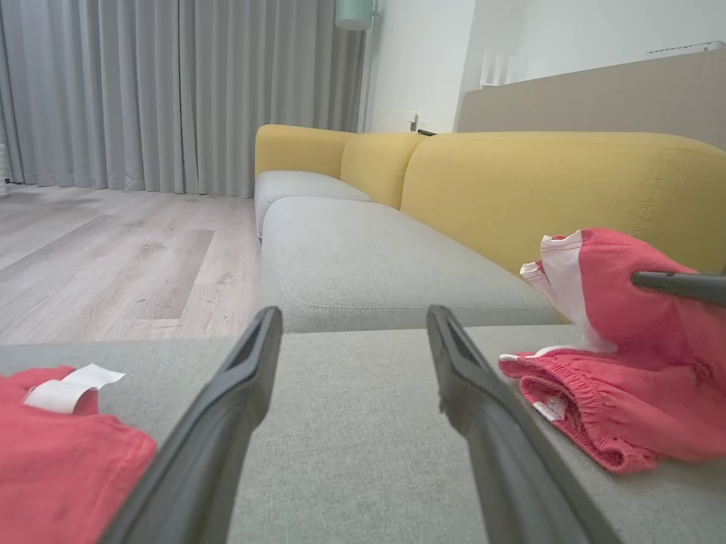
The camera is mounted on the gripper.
dist point (439, 45) to point (528, 34)? In metres, please. -> 0.50m
Which is farther from the spot the photo was taken from, point (217, 202) or point (66, 237)? -> Point (217, 202)
Point (724, 475) to point (66, 237), how far? In metres, please. -> 2.34m
How do point (370, 125) and point (439, 45) compare, which is closer to the camera? -> Point (439, 45)
Range to point (528, 34)? In metres, please. -> 1.70m
